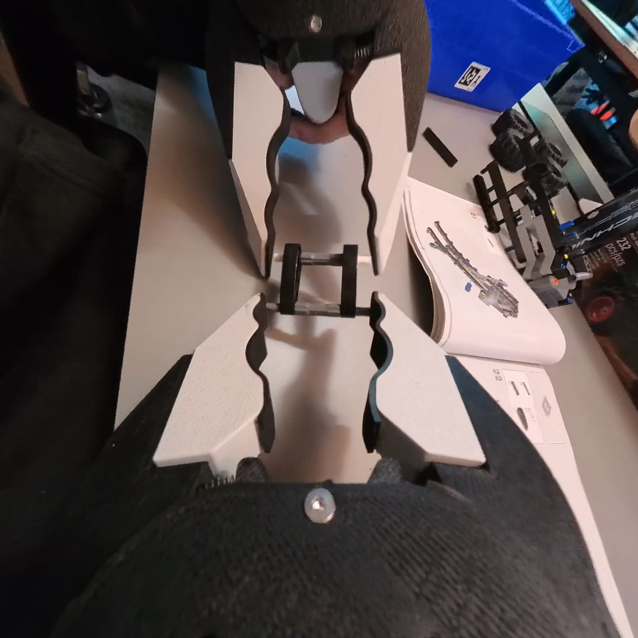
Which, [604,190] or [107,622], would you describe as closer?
[107,622]

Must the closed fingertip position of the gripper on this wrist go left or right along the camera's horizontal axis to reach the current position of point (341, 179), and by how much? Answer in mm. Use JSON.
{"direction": "right", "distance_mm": 20}

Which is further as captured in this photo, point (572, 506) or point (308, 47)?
point (572, 506)

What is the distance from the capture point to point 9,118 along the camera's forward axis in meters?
0.145

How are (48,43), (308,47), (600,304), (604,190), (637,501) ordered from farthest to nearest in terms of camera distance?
(604,190), (600,304), (637,501), (48,43), (308,47)

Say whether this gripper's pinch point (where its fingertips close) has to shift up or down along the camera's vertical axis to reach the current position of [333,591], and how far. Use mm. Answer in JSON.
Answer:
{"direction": "down", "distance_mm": 55}

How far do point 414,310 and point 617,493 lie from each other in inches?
8.72

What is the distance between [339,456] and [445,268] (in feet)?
0.540

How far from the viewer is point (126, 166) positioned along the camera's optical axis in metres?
0.227

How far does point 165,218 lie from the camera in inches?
6.38

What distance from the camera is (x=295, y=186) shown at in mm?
213

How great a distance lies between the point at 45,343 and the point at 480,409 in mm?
222

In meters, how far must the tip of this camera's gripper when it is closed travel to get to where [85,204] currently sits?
0.161

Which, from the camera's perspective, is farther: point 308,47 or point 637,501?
point 637,501

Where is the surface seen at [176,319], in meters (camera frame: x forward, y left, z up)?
(0.143, 0.076, 0.000)

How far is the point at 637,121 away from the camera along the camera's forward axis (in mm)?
351

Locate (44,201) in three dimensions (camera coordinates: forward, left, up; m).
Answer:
(0.151, 0.155, 0.066)

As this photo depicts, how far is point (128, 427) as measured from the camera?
0.067m

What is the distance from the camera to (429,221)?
0.259 meters

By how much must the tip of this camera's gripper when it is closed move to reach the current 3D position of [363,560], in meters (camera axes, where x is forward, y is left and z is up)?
(-0.109, -0.007, -0.053)

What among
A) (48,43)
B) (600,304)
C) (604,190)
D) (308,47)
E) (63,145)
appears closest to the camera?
(308,47)

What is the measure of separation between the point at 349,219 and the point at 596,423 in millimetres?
284

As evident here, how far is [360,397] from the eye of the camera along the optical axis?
0.165 meters

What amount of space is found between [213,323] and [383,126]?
0.134 meters

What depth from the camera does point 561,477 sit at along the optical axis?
19.8 cm

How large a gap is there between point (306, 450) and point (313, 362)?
0.158 ft

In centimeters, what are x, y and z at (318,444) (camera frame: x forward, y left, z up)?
(14.5, 0.0, -6.8)
